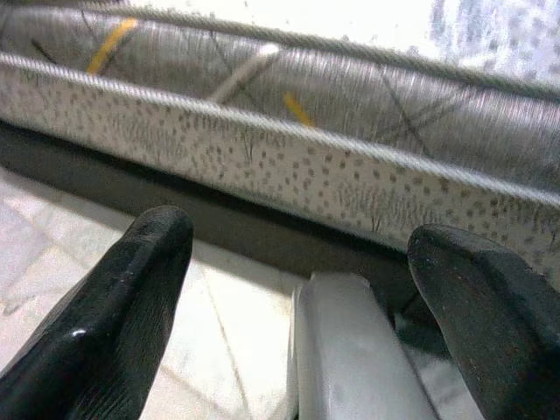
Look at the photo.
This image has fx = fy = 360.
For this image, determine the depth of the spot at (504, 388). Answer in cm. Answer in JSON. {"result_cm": 6.4}
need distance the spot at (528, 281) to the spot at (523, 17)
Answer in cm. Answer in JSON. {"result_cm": 28.6}
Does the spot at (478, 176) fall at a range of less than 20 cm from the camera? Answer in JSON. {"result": false}
